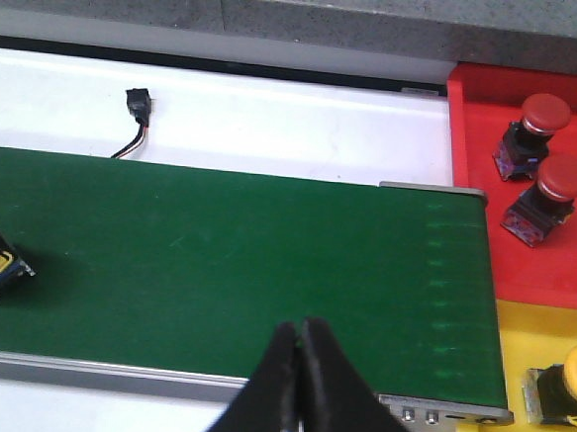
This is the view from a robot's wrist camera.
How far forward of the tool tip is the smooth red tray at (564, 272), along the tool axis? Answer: Moving straight along its axis, the tool tip reaches the level of the smooth red tray at (564, 272) after 26.4cm.
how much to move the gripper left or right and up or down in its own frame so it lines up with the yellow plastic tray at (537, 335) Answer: The sideways and vertical offset from the gripper's axis to the yellow plastic tray at (537, 335) is 17.5cm right and 13.6cm down.
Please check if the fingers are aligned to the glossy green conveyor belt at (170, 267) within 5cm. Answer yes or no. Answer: No.
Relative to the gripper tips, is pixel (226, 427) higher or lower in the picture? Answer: Pixel (226, 427) is lower in the picture.
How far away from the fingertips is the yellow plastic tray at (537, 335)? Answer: The Euclidean distance from the gripper fingertips to the yellow plastic tray at (537, 335) is 31.2cm.
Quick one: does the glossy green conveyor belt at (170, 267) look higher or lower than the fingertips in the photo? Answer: The glossy green conveyor belt at (170, 267) is higher in the photo.
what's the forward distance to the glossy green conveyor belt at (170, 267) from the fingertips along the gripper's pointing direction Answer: Looking down the gripper's axis, the fingertips are behind the glossy green conveyor belt at (170, 267) by 19.0cm.
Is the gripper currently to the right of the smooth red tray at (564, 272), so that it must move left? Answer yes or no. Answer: No.
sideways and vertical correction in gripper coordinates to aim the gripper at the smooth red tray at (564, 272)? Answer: The alignment correction needed for the smooth red tray at (564, 272) in the end effector's frame is 21.1cm right and 10.4cm down.
